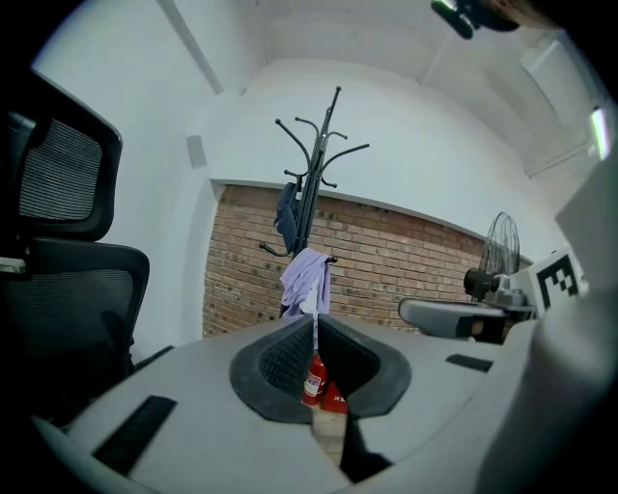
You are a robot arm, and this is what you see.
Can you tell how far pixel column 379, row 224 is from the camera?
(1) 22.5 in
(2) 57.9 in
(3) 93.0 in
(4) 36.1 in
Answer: (4) 36.1 in
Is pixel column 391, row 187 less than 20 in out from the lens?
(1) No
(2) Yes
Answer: (1) No
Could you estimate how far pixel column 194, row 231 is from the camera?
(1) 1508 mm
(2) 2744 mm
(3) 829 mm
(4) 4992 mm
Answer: (3) 829 mm
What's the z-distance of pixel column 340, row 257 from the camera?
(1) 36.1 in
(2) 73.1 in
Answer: (1) 36.1 in
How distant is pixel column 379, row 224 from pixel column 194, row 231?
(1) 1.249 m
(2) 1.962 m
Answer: (1) 1.249 m
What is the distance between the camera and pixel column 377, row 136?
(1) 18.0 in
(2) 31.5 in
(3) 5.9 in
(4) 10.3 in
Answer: (2) 31.5 in
